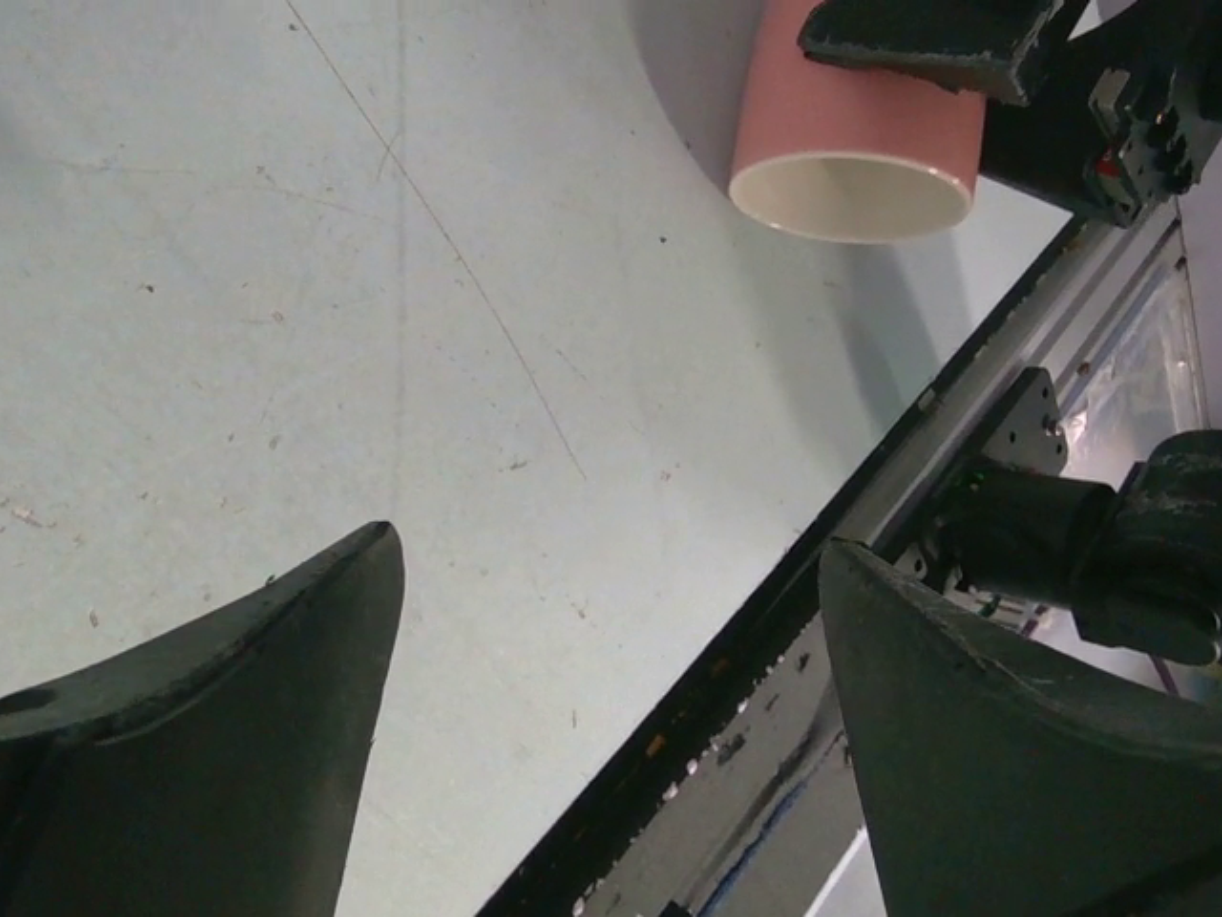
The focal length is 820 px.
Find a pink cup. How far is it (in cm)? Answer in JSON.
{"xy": [856, 134], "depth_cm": 24.5}
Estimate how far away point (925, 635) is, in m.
0.098
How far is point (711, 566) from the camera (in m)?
0.324
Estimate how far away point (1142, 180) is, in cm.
23.8
